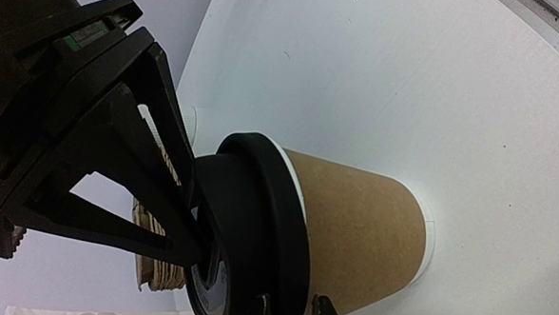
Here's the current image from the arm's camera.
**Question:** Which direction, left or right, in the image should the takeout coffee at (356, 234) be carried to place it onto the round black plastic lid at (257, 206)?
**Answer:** Left.

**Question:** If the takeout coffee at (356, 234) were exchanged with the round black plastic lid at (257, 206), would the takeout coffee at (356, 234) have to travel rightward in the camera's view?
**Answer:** No.

